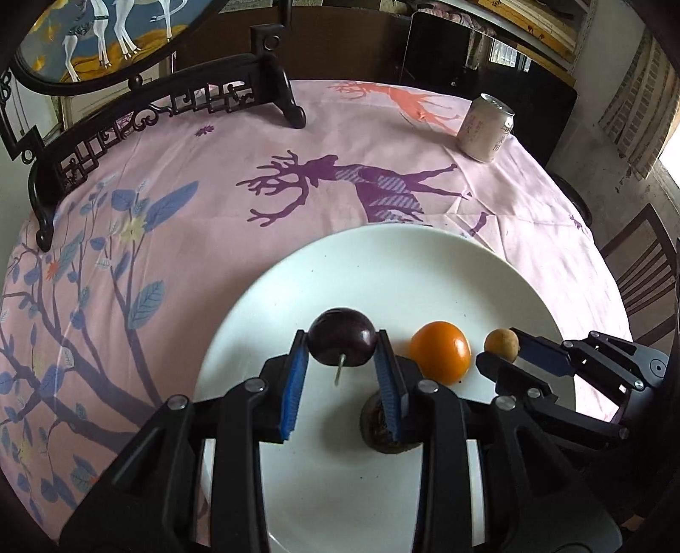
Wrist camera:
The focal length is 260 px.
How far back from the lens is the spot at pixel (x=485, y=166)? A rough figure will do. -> The camera is 0.30 m from the spot at pixel (x=485, y=166).
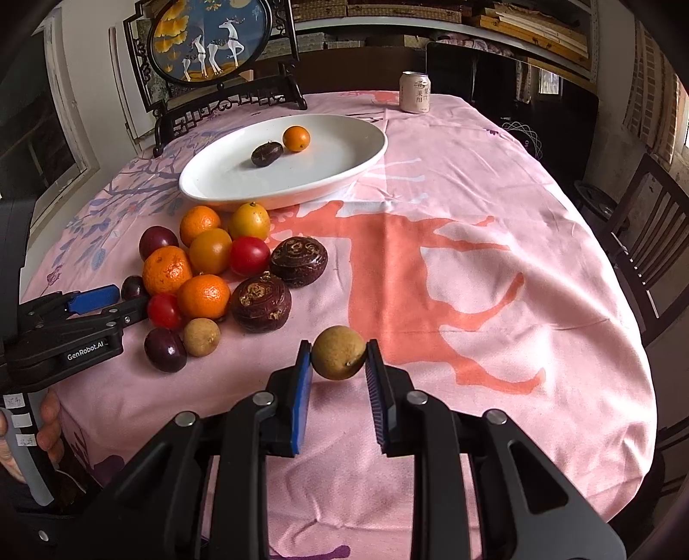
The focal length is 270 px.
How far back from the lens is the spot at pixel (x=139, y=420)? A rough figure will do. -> The camera is 0.12 m from the spot at pixel (x=139, y=420).
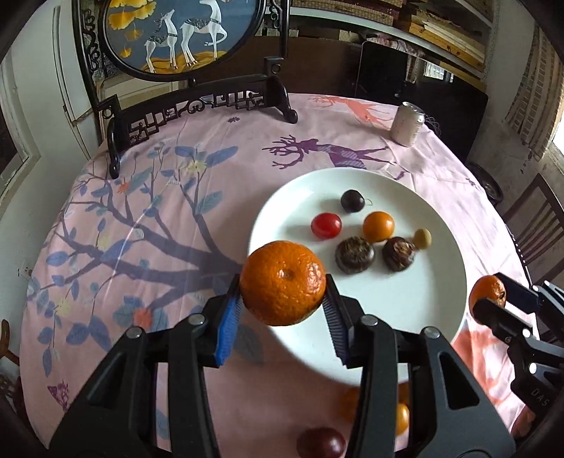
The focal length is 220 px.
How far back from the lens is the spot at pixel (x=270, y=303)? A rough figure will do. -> The camera is 0.09 m from the spot at pixel (x=270, y=303).
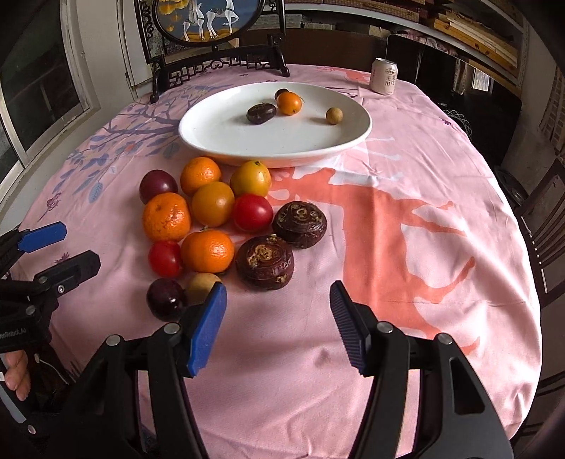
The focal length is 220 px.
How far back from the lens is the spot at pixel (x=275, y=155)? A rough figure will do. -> The camera is 0.18 m from the spot at pixel (x=275, y=155).
